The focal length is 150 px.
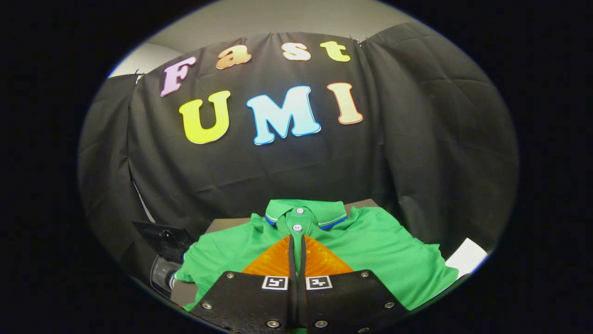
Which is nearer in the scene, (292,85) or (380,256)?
(380,256)

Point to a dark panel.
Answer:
[162, 236]

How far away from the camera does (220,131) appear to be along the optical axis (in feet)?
2.324

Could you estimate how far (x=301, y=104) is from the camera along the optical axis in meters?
0.715

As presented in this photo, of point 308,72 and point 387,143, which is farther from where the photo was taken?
point 387,143

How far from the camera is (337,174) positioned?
833mm

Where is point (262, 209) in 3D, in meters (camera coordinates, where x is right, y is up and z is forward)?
(-0.214, -0.237, 0.826)

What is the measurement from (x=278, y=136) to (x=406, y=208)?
0.840 meters

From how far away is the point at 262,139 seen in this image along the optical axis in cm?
75.2

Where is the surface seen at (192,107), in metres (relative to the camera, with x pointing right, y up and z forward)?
(-0.625, 0.432, 0.629)

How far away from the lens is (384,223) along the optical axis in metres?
0.210

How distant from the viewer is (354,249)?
0.171 m

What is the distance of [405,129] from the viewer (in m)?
0.631

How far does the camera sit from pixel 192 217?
722 millimetres

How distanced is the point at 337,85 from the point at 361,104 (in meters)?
0.185

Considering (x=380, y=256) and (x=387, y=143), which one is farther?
(x=387, y=143)

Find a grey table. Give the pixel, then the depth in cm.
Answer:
[222, 225], 29.8 cm

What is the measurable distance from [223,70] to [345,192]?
3.741 feet

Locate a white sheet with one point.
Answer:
(467,257)

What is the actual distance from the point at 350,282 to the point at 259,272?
0.060m

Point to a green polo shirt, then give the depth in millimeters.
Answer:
(370,250), 162 millimeters
